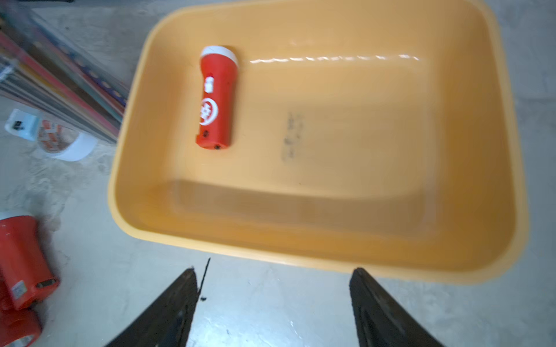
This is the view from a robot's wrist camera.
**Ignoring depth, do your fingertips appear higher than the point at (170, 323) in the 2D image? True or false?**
True.

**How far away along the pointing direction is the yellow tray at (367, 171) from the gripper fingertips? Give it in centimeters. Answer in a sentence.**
The forward offset of the yellow tray at (367, 171) from the gripper's fingertips along the gripper's pointing direction is 14.3 cm.

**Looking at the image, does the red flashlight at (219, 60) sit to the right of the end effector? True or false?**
false

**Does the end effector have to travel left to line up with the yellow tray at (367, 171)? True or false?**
false

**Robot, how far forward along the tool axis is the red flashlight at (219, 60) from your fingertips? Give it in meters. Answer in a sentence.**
The remaining forward travel before the fingers are even with the red flashlight at (219, 60) is 0.212 m.

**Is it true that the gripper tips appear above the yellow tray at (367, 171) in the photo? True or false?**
False.

